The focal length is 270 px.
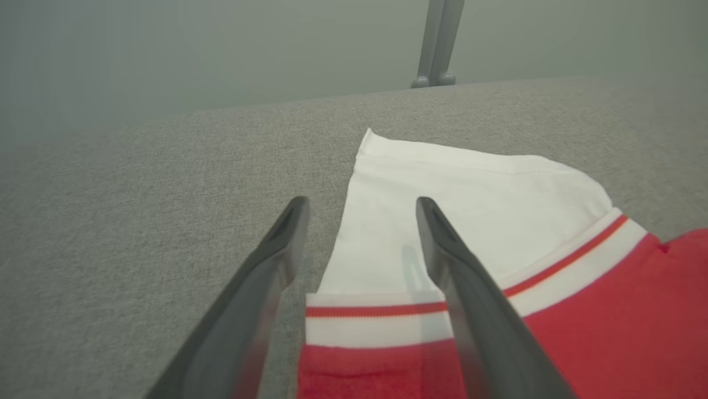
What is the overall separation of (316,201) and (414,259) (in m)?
0.062

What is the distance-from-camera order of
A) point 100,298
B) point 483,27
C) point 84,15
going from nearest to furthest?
point 100,298 < point 84,15 < point 483,27

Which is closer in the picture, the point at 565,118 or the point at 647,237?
the point at 647,237

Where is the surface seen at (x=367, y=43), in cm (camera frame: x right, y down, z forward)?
(2.8, -27.6, 49.9)

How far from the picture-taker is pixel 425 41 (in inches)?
20.45

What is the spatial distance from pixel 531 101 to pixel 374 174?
18.6cm

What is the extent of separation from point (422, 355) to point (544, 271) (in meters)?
0.069

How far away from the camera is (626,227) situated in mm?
123

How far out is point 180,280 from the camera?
121mm

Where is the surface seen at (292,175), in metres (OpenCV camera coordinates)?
(-0.038, -0.010, 0.169)

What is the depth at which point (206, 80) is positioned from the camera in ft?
1.591

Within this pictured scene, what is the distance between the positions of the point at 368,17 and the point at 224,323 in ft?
1.741

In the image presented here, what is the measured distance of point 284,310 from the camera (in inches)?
4.40

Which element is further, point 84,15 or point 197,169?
point 84,15

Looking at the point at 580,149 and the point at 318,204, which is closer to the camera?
the point at 318,204

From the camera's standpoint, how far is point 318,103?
0.831 feet

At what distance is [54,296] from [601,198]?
27.0 centimetres

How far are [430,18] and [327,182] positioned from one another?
48.0cm

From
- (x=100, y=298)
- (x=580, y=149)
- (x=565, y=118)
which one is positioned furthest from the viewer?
(x=565, y=118)

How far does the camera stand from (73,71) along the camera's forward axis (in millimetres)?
424

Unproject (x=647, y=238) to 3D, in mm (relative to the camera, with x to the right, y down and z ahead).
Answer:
(139, 22, 119)

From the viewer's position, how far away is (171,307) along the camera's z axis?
0.369 feet

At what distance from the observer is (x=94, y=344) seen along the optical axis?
4.03 inches
